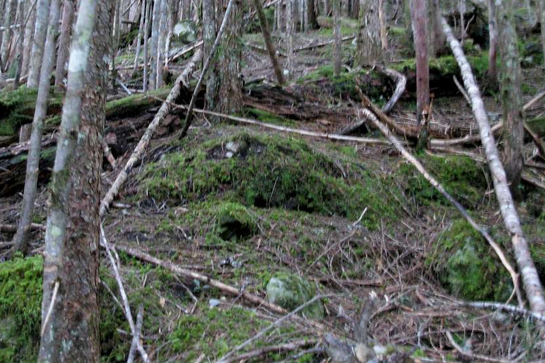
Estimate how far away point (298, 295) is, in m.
3.484
